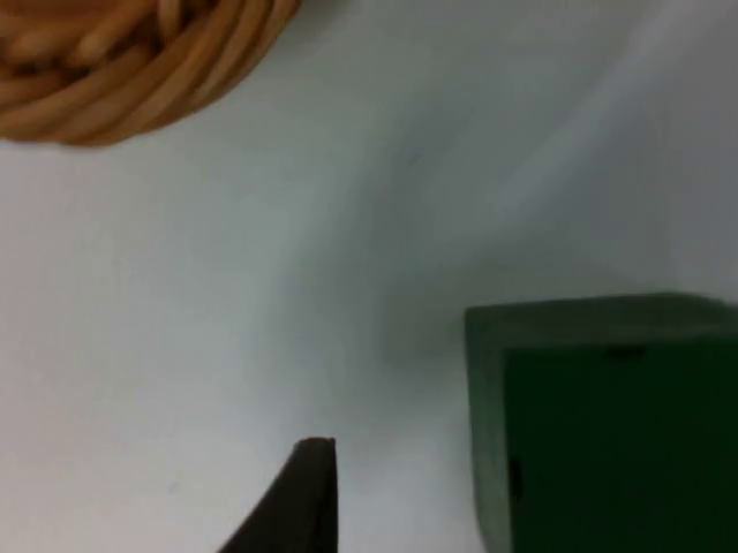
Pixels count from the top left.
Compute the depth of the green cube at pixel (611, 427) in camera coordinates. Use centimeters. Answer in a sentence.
It's roughly 11.3 cm from the lens.
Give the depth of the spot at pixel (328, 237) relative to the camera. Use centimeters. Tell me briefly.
Depth: 15.7 cm.
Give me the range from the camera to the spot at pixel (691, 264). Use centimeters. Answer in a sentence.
That's 15.9 cm.
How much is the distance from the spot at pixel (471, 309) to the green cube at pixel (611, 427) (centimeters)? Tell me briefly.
Best guess: 5.2 cm.
